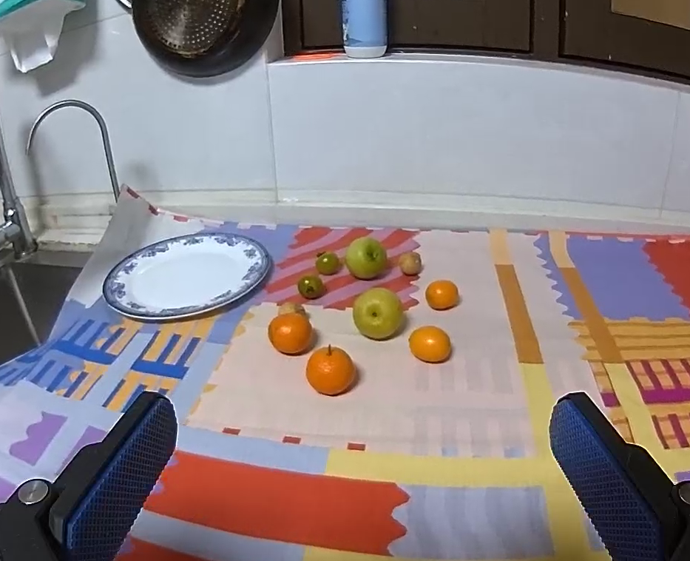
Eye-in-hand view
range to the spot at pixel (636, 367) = 37.2 cm.
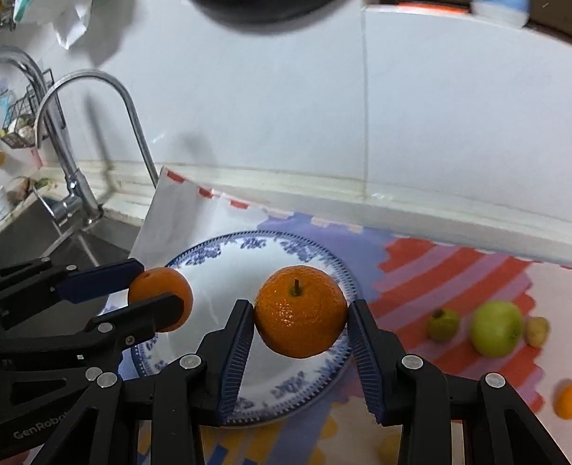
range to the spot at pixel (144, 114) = 38.3 cm.
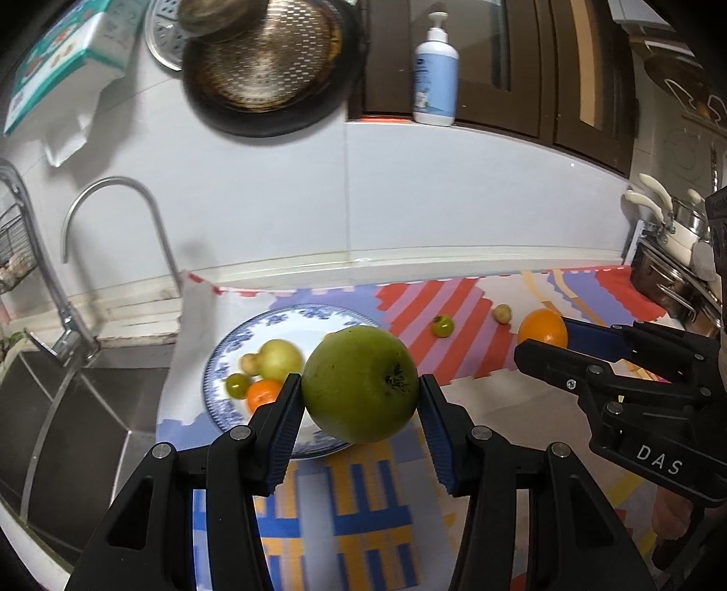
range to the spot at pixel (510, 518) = 4.2 cm.
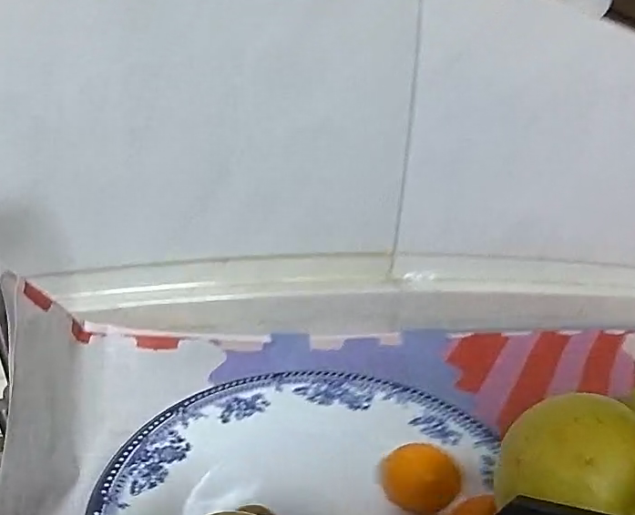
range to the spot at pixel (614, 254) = 41.1 cm.
